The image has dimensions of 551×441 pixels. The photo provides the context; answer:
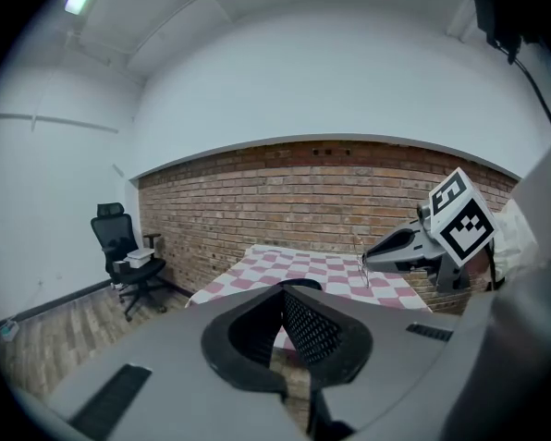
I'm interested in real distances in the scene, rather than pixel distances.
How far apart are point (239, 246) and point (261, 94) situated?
1.07 m

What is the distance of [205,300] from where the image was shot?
0.41 m

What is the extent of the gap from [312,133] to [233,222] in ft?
2.64

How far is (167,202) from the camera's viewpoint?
4.267ft

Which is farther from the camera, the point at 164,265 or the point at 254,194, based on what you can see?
the point at 164,265

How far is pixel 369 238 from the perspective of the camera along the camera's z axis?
759 millimetres

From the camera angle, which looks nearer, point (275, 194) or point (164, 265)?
point (275, 194)

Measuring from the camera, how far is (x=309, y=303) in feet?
0.25

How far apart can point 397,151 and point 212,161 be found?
4.369 ft

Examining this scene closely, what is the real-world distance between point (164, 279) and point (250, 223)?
1.67 metres

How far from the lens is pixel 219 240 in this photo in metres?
1.12

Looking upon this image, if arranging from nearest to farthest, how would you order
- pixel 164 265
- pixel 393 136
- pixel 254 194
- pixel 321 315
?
pixel 321 315
pixel 393 136
pixel 254 194
pixel 164 265

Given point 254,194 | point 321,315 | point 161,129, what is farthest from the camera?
point 161,129

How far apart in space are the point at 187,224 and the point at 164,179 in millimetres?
618

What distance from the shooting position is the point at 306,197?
0.85 metres

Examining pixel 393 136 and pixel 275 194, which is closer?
pixel 393 136

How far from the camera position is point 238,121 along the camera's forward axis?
0.77 m

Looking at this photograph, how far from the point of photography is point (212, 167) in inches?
41.16

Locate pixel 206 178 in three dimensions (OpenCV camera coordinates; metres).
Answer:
(-0.577, -0.344, 1.078)

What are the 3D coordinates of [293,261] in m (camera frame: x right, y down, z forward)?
(0.098, 0.223, 0.745)

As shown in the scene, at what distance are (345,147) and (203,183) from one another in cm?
109.9

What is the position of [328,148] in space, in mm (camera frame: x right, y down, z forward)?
(323, -442, 762)

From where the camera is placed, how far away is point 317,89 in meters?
0.59
